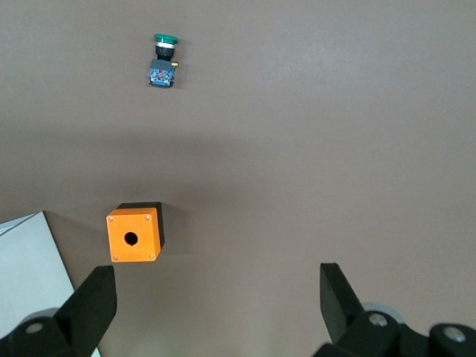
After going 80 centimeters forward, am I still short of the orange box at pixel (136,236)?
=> Nope.
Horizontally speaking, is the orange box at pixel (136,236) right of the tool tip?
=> Nope.
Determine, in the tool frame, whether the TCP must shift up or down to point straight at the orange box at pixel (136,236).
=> Down.
